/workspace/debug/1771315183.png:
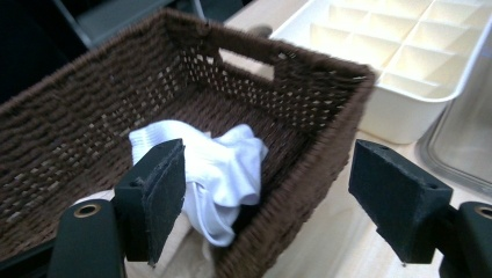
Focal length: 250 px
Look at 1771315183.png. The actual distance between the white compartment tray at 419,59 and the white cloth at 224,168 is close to 0.268 metres.
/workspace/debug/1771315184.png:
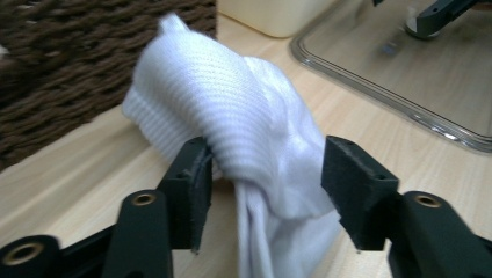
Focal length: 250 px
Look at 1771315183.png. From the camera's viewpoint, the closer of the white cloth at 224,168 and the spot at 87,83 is the white cloth at 224,168.
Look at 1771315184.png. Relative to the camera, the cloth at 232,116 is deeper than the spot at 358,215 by 0.022 metres.
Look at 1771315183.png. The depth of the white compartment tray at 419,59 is 0.298 metres.
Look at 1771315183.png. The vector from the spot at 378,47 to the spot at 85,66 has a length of 0.351 metres.
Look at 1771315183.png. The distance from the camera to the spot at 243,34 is 0.237 metres.
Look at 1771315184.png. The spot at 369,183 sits 0.071 metres from the camera.
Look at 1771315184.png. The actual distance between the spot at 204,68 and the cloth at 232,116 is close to 0.024 metres.
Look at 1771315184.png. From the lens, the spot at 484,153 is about 0.196 metres away.
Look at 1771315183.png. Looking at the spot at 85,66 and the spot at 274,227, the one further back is the spot at 85,66.
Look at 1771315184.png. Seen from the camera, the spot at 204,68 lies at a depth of 0.104 metres.
